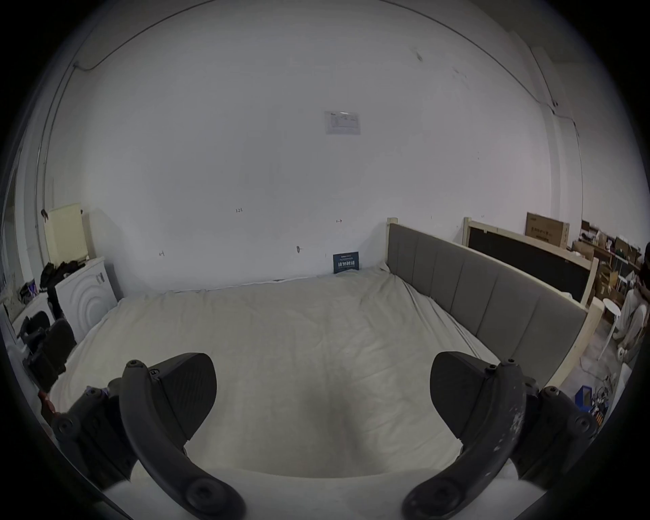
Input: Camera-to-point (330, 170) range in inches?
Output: 42.8 in
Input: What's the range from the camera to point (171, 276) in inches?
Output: 42.8 in
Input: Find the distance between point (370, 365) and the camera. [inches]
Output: 20.9 in
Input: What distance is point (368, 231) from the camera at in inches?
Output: 49.4 in
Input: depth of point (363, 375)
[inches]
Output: 19.6 in
